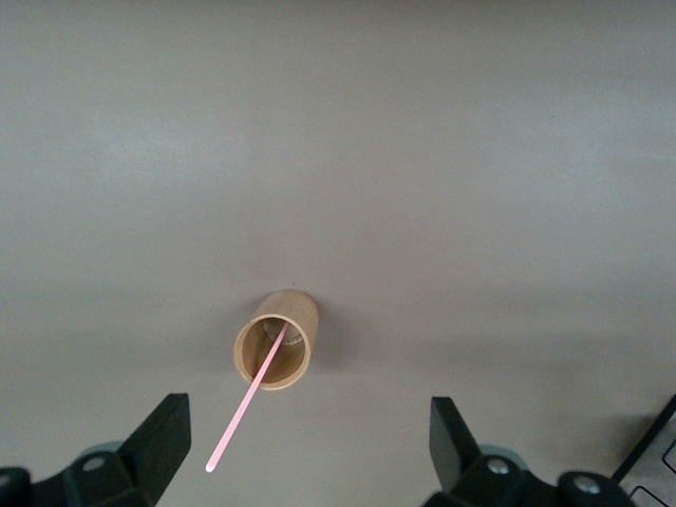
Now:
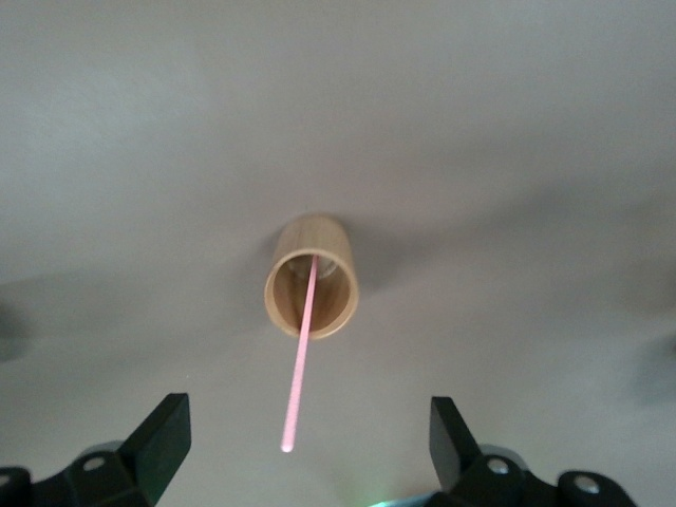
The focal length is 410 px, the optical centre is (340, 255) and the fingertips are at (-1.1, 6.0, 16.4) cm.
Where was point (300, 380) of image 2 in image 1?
[240, 417]
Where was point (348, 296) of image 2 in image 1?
[300, 364]
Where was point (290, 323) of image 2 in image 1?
[248, 371]
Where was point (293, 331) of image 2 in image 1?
[248, 377]
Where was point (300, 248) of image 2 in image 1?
[277, 313]
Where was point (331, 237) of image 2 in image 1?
[304, 312]
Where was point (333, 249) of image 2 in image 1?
[301, 323]
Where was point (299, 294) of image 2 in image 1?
[263, 351]
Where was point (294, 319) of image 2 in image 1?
[252, 369]
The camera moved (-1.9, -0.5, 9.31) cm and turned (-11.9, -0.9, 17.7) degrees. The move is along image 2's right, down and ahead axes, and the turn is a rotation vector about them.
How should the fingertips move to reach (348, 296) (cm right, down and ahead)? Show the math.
Same point in image 1: (300, 364)
Lens distortion: small, but the point shifts too little to triangulate reliably
Estimated depth ≈ 36.4 cm
Right of the camera = (x - centre x) · depth / focal length = (348 - 340) · 36.4 / 410 = 0.7 cm
Down from the camera = (y - centre y) · depth / focal length = (296 - 255) · 36.4 / 410 = 3.6 cm
From the fingertips = (right, down, depth) - fingertips = (0.7, 3.6, 36.4) - (-1.1, 6.0, 16.4) = (1.8, -2.4, 20.0) cm
If I closed now, would that point be between the fingertips? no
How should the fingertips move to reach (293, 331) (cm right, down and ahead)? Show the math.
Same point in image 1: (248, 377)
Lens distortion: small, but the point shifts too little to triangulate reliably
Estimated depth ≈ 35.5 cm
Right of the camera = (x - centre x) · depth / focal length = (293 - 340) · 35.5 / 410 = -4.1 cm
Down from the camera = (y - centre y) · depth / focal length = (331 - 255) · 35.5 / 410 = 6.6 cm
From the fingertips = (right, down, depth) - fingertips = (-4.1, 6.6, 35.5) - (-1.1, 6.0, 16.4) = (-3.0, 0.6, 19.1) cm
If I closed now, would that point be between the fingertips? no
